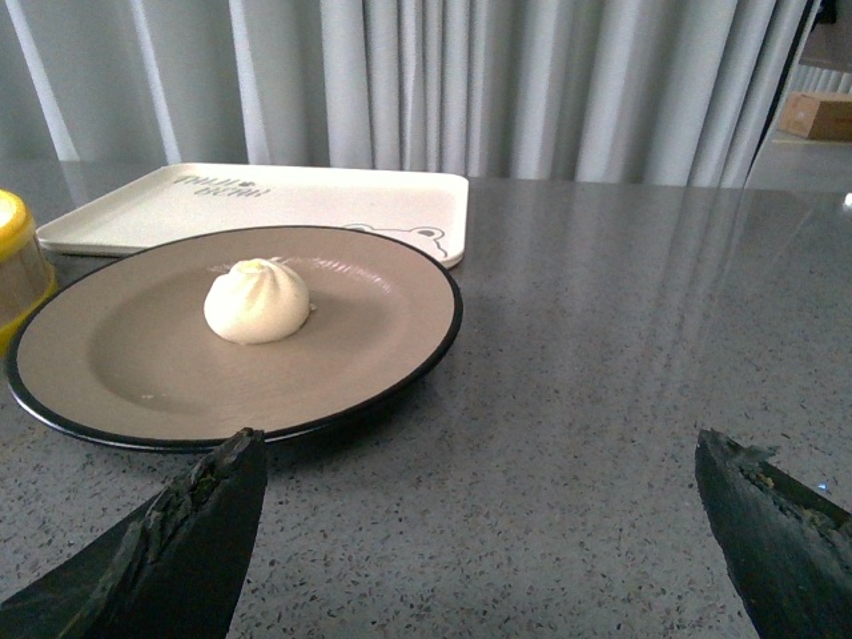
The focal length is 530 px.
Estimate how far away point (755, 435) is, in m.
0.275
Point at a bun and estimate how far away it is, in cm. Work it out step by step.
Location: (258, 300)
Edge pixels: (205, 301), (310, 301)
Size in pixels = 310 - 205 = 105 px
Actual size ≈ 5.8 cm
Distance = focal length · actual size / size in pixels = 530 · 5.8 / 105 = 29.3 cm
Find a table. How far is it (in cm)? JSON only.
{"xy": [626, 333], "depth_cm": 36.5}
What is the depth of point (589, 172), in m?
0.715
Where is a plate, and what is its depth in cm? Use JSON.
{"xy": [132, 388], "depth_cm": 25.8}
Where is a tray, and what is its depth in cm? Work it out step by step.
Location: (266, 207)
Edge pixels: (80, 206), (467, 220)
Size in pixels = √((467 - 80)² + (220 - 206)²) = 387 px
Actual size ≈ 39.0 cm
Distance = focal length · actual size / size in pixels = 530 · 39.0 / 387 = 53.4 cm
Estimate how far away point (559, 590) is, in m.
0.197
